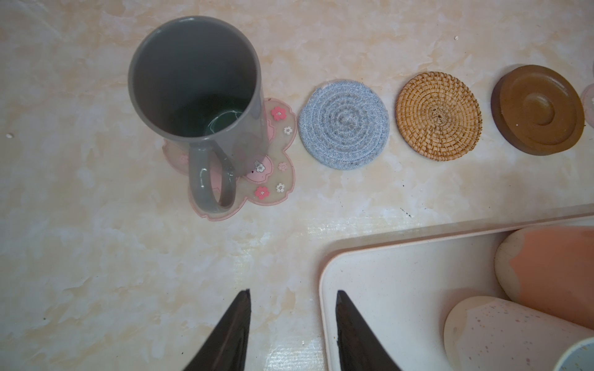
If I'm looking through this camera, how far away is the point at (x=235, y=333)? (Unit: centimeters) No need to be exact.
=> 7 centimetres
If I'm looking through this camera, how far away is the point at (x=523, y=324)? (Unit: centimeters) No need to be exact.
=> 16 centimetres
If I'm looking through this camera, how far away is the tray @ (x=386, y=272)? (Unit: centimeters) No need to be exact.
=> 22 centimetres
If I'm looking through this camera, how far away is the pink flower coaster @ (x=277, y=179)? (Unit: centimeters) No need to be exact.
=> 24 centimetres
If I'm looking through this camera, how far away is the point at (x=292, y=126)? (Unit: centimeters) No need to be exact.
=> 25 centimetres
If I'm looking through this camera, how far away is the grey mug @ (x=196, y=90)? (Unit: centimeters) No need to be exact.
=> 19 centimetres
Okay, the point at (x=340, y=227) versus the point at (x=302, y=23): which one's closer to the camera?
=> the point at (x=340, y=227)
Give me the depth of the point at (x=454, y=207). (Unit: centimeters) No need to be exact.
=> 24 centimetres
